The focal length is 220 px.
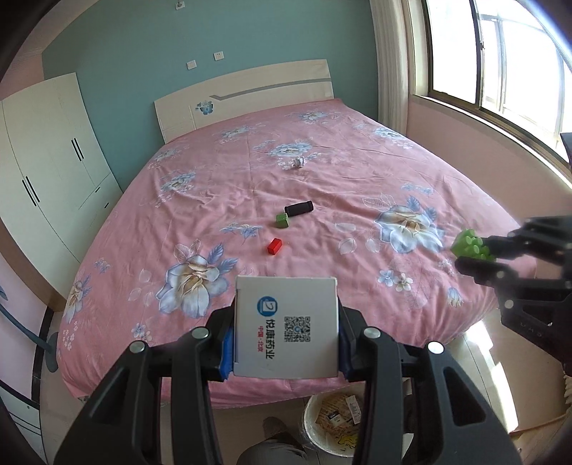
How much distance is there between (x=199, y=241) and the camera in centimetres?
63.1

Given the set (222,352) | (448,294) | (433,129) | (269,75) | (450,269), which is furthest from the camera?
(269,75)

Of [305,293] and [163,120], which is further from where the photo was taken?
[163,120]

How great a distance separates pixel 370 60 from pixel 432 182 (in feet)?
6.352

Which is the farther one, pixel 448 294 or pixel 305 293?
pixel 448 294

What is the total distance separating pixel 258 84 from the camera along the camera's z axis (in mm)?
1701

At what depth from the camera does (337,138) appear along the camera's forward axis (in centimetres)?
107.6

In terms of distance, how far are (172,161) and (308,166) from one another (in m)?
1.042

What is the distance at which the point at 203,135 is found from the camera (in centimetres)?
162.6

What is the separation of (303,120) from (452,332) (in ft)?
5.046

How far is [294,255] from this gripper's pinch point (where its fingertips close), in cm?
41.4

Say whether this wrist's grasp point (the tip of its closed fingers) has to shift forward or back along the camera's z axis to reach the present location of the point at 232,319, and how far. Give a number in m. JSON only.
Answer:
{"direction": "back", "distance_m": 0.046}

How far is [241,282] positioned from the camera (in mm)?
87

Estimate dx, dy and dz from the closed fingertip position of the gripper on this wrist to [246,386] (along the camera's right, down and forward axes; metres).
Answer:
(-0.082, 0.255, 0.217)

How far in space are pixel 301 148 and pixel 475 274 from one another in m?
1.037

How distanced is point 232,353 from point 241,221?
0.613 metres

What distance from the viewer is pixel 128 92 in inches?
56.04

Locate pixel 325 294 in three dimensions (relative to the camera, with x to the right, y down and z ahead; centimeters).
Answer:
(1.5, 2.3, 8.5)

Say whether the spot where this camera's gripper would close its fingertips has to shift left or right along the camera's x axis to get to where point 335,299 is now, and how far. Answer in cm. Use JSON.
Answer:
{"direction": "right", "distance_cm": 1.9}

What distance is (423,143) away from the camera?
158.7 centimetres

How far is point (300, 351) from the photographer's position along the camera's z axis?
0.076 metres

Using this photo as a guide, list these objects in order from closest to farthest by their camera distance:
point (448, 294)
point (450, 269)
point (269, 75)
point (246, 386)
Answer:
point (246, 386) → point (448, 294) → point (450, 269) → point (269, 75)

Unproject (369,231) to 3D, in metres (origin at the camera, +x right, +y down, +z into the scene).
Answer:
(0.215, -0.015, 0.549)

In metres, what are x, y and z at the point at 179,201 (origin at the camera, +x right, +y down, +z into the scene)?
(-0.463, -0.153, 0.844)

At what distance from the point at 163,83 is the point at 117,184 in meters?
1.338

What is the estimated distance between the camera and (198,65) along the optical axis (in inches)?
58.39
